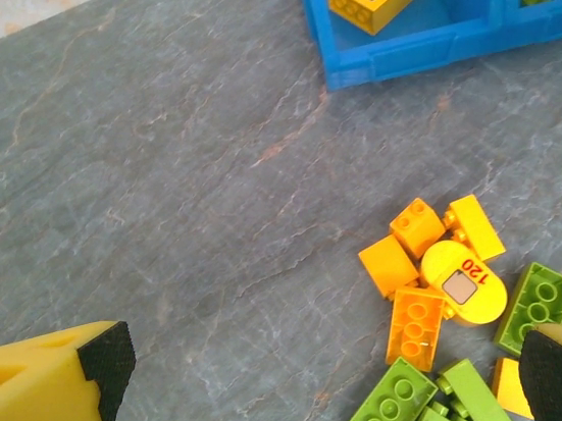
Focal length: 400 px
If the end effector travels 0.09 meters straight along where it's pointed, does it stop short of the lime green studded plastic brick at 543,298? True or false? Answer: true
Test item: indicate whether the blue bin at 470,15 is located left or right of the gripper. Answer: right
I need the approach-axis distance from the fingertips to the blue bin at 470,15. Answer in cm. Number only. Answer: 32.5
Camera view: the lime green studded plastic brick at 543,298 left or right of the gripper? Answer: right
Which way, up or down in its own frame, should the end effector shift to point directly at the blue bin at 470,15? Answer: up
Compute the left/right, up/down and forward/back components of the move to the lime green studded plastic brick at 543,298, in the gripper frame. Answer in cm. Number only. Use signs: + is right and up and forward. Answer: [15.4, -11.9, 15.6]
